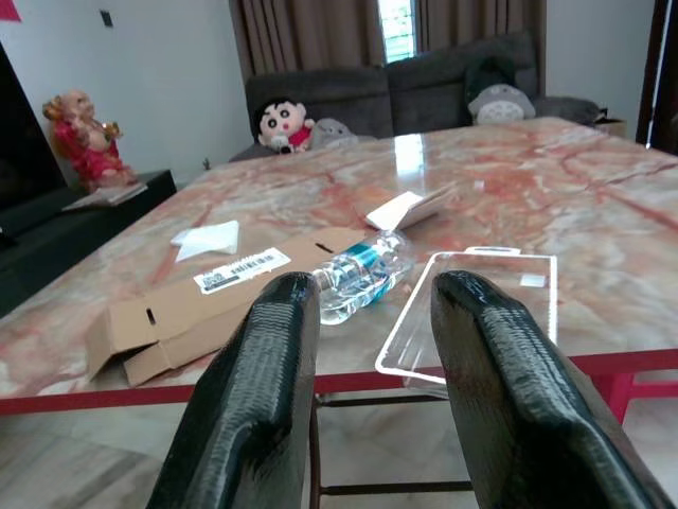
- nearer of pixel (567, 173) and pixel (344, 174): Pixel (567, 173)
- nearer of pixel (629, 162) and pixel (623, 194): Pixel (623, 194)
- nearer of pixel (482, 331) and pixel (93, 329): Pixel (482, 331)
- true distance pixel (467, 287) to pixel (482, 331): 0.5 in
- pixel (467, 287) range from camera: 3.2 in
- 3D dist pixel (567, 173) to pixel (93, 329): 25.4 in
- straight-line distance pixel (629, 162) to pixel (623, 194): 5.9 in
